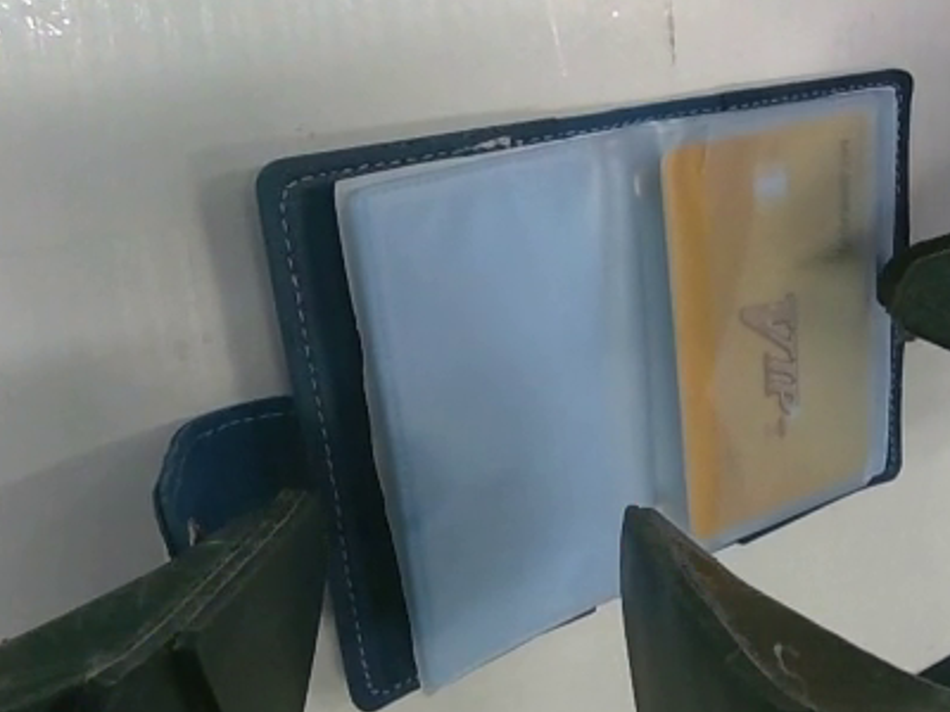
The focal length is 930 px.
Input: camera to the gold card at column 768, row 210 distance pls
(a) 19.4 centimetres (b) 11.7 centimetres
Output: (a) 19.4 centimetres
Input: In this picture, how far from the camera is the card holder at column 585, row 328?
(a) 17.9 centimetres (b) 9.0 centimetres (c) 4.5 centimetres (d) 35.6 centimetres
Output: (a) 17.9 centimetres
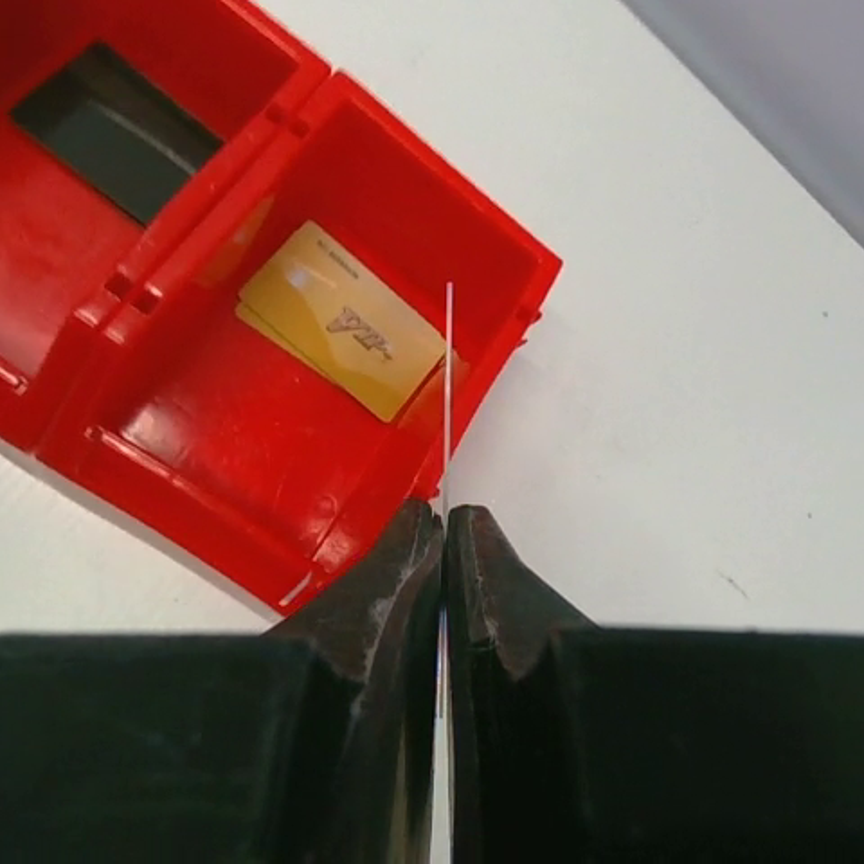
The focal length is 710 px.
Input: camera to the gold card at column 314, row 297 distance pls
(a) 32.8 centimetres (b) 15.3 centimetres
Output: (a) 32.8 centimetres
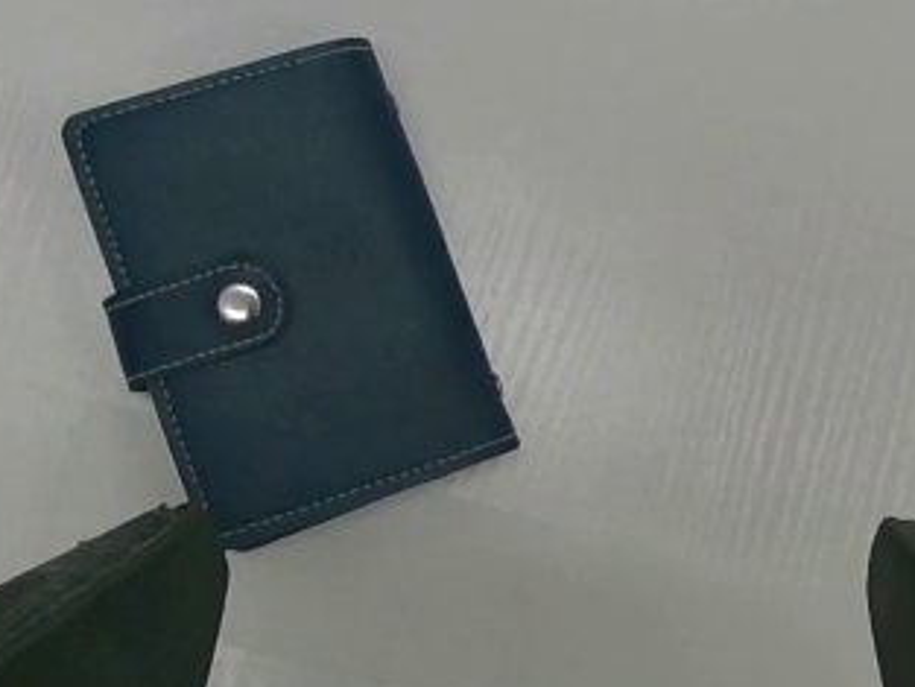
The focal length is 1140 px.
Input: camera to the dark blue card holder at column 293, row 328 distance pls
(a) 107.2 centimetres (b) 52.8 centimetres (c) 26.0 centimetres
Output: (c) 26.0 centimetres
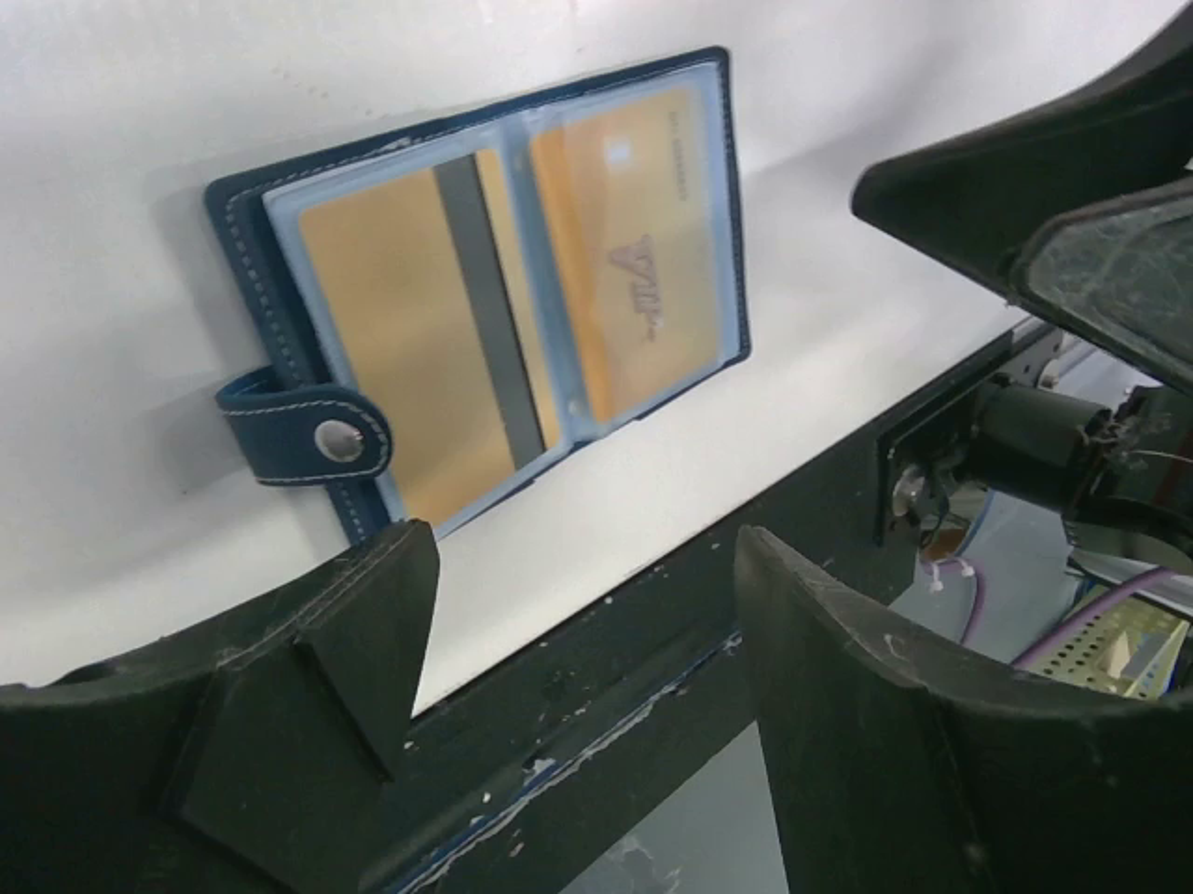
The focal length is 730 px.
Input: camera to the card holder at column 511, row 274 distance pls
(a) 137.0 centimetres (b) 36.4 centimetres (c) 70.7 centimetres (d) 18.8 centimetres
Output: (d) 18.8 centimetres
